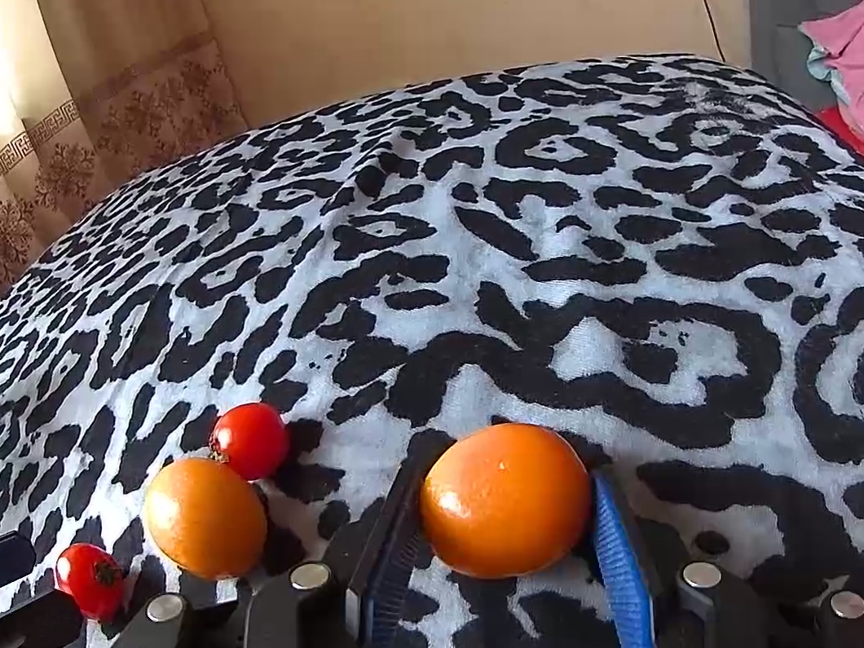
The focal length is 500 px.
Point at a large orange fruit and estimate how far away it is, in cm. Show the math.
Position in the image: (508, 496)
Opposite edges: (421, 517), (589, 483)
Size in the image = sqrt((589 - 421)^2 + (517 - 483)^2) = 171 px
Real size ≈ 3.9 cm
Depth = focal length * real size / size in the image = 500 * 3.9 / 171 = 11.4 cm
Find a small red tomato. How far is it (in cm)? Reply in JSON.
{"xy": [249, 438], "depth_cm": 14.7}
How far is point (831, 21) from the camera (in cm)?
95.8
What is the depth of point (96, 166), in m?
0.778
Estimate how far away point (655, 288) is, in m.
0.182
